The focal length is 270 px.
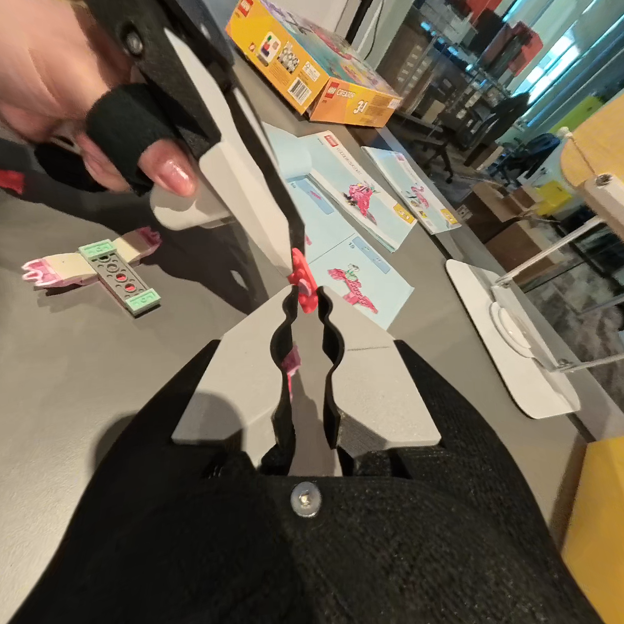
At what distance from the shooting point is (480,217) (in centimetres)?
263.3

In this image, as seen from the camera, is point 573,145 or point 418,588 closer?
point 418,588

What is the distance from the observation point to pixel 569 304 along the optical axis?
122.46 inches

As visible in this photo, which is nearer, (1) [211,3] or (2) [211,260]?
(2) [211,260]

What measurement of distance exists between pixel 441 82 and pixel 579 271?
352.8 centimetres

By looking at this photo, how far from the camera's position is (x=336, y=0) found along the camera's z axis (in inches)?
101.33

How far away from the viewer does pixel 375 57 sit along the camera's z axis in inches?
113.77

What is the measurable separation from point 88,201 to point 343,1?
381.8 cm

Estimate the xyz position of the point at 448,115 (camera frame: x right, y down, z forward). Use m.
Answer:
(1.781, -2.583, 3.590)

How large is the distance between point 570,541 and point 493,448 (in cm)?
28.3

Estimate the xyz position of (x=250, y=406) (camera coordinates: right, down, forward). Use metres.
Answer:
(-0.017, 0.025, 0.072)

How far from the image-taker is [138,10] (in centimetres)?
8.5

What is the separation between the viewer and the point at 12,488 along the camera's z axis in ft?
0.34

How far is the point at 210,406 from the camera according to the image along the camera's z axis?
7.2 cm

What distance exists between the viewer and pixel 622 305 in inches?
167.52

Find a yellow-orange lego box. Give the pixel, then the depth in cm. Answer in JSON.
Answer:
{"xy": [310, 65], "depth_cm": 37.7}

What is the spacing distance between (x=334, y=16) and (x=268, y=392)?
3915mm

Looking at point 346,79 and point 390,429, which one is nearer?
point 390,429
